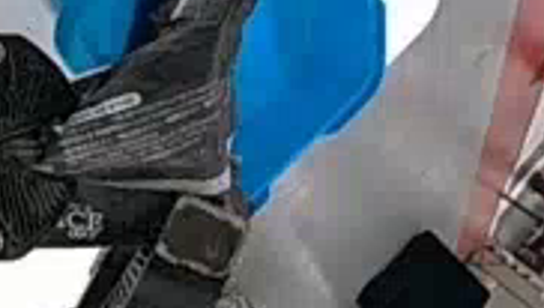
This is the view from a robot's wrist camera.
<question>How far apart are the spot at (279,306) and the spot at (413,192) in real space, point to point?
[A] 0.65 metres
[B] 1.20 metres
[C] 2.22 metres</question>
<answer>[B]</answer>
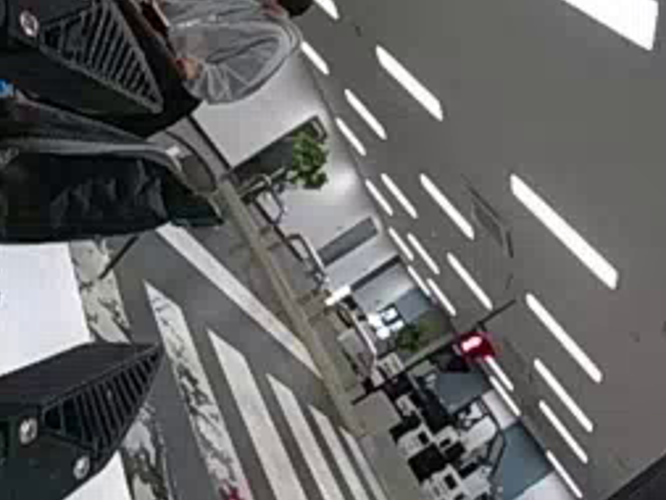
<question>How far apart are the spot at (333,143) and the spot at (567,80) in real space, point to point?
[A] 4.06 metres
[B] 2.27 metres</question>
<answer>[A]</answer>
